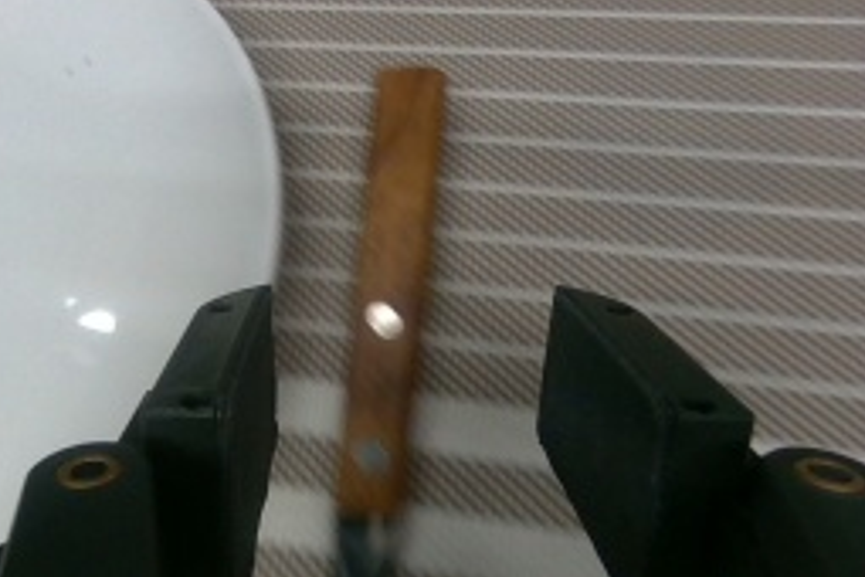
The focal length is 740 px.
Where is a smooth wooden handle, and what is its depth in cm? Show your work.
Location: (391, 293)
Endpoints: (356, 290), (427, 297)
Apparent size = √((427 − 356)² + (297 − 290)²) = 71 px
Physical size ≈ 1.5 cm
Distance = focal length × physical size / apparent size = 740 × 1.5 / 71 = 15.6 cm
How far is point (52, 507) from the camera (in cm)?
6.4
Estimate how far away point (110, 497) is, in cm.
6.6
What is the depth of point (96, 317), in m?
0.168
